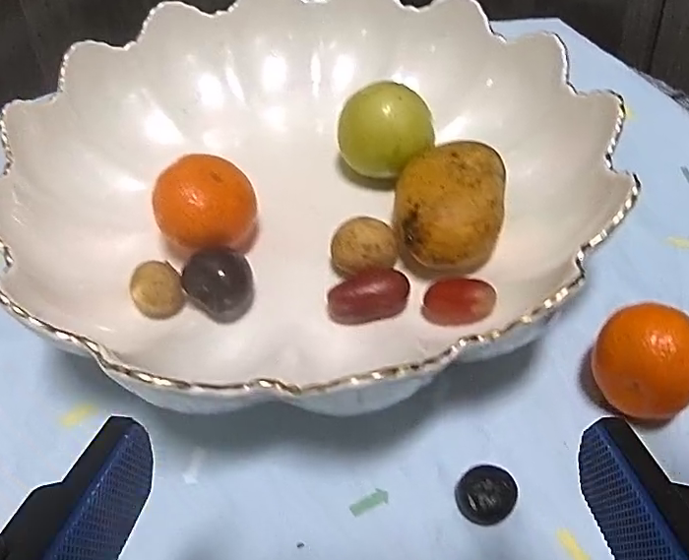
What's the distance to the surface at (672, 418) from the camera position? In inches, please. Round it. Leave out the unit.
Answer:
8
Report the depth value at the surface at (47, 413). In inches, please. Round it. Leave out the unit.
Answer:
9
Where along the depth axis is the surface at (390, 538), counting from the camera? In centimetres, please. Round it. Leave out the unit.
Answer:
19
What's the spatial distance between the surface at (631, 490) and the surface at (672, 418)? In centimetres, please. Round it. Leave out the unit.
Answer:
15
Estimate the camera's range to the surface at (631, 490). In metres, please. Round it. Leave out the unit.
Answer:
0.09
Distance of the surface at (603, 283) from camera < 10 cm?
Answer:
Nope
